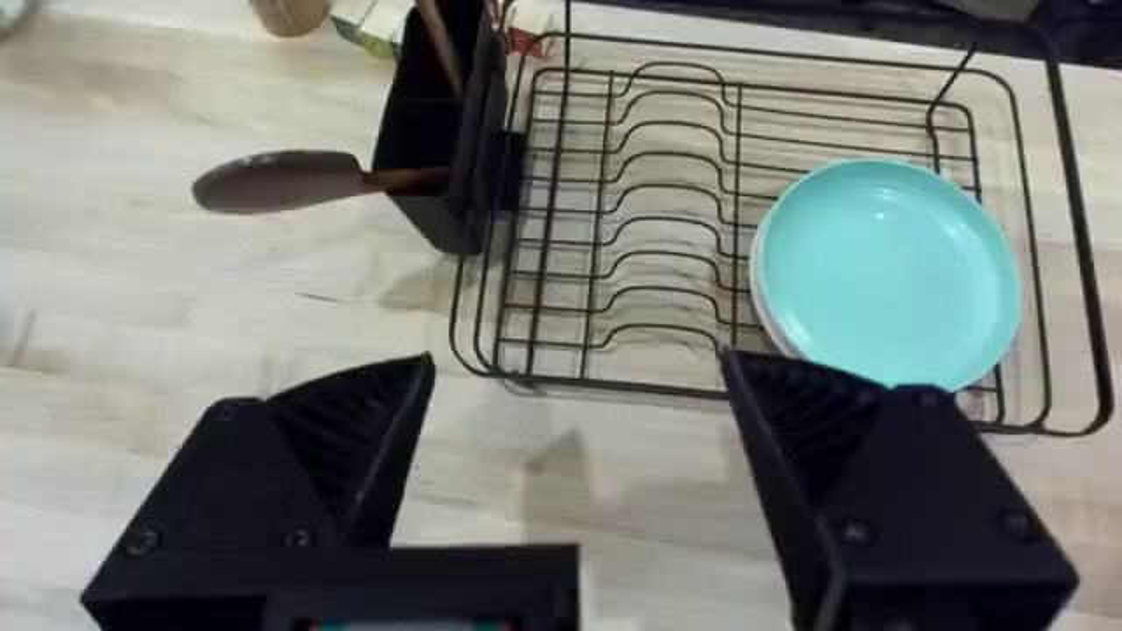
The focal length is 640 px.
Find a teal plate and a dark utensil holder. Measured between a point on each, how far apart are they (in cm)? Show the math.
Teal plate: pixel (886, 265), depth ≈ 46.1 cm
Dark utensil holder: pixel (439, 132), depth ≈ 46.1 cm
Gap across the image ≈ 33.5 cm
Depth gap = 46.1 - 46.1 = 0.0 cm
Total distance = √(gap across the image² + depth gap²) = √(33.5² + 0.0²) = 33.5 cm
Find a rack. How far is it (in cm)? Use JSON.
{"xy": [663, 134], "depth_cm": 54.7}
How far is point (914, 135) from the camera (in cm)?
54.5
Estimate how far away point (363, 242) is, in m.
0.52
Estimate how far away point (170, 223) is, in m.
0.52
